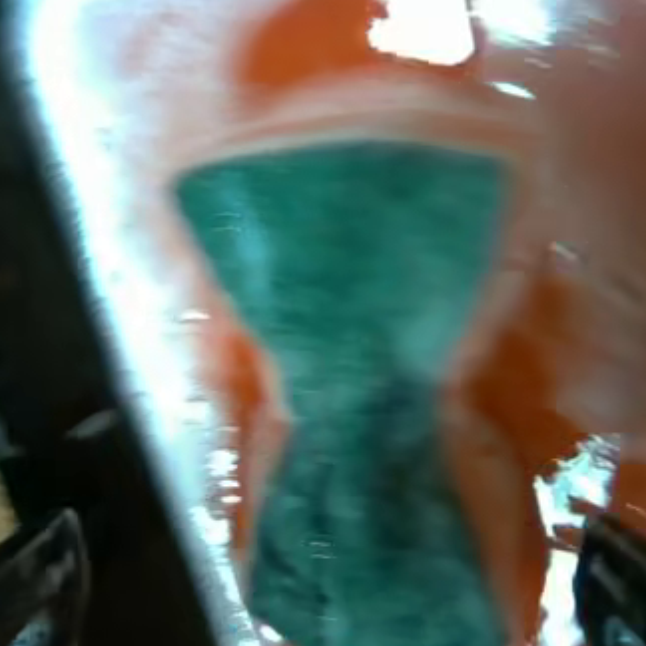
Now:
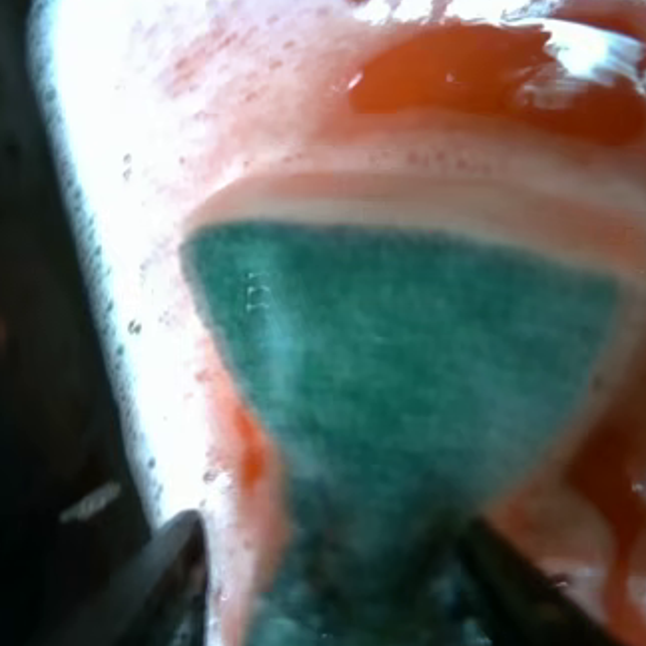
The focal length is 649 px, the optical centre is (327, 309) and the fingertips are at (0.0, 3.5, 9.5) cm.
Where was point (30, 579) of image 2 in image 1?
[43, 483]
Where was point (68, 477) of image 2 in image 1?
[67, 405]
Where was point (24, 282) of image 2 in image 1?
[18, 240]
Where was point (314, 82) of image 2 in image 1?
[235, 51]
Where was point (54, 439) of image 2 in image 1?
[59, 367]
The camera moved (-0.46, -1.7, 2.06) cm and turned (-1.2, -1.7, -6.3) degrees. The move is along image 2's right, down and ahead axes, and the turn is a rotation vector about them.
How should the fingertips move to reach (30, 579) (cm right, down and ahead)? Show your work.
In image 1: (43, 483)
Lens distortion: small
Without the rotation = (43, 483) rotated by (1.2, 1.7, 6.3) degrees = (51, 436)
Disparity in y = 436 - 579 = -143 px
Pixels from centre = 436 - 309 = 127 px
Depth = (focal length * move down - pixels from centre * move ahead) / disparity = (649 * (-1.7) - 127 * 2.06) / (-143) = (-1103.3 - 261.62) / (-143) = -1364.92 / (-143) = 9.5 cm
Right of the camera = (x - centre x) * depth / focal length = (30 - 327) * 9.5 / 649 = -4.3 cm
Down from the camera = (y - centre y) * depth / focal length = (579 - 309) * 9.5 / 649 = 4.0 cm
From the fingertips = (right, down, depth) - fingertips = (-4.3, 4.0, 9.5) - (0.0, 3.5, 9.5) = (-4.3, 0.5, 0.0) cm
If I closed now, would that point be between the fingertips? maybe
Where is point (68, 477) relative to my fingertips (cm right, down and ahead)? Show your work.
In image 1: (67, 405)
Lens distortion: small
Without the rotation = (67, 405) rotated by (1.2, 1.7, 6.3) degrees = (82, 363)
Disparity in y = 363 - 477 = -114 px
Pixels from centre = 363 - 309 = 54 px
Depth = (focal length * move down - pixels from centre * move ahead) / disparity = (649 * (-1.7) - 54 * 2.06) / (-114) = (-1103.3 - 111.24) / (-114) = -1214.54 / (-114) = 10.7 cm
Right of the camera = (x - centre x) * depth / focal length = (68 - 327) * 10.7 / 649 = -4.3 cm
Down from the camera = (y - centre y) * depth / focal length = (477 - 309) * 10.7 / 649 = 2.8 cm
From the fingertips = (right, down, depth) - fingertips = (-4.3, 2.8, 10.7) - (0.0, 3.5, 9.5) = (-4.3, -0.7, 1.2) cm
If I closed now, would that point be between the fingertips? maybe
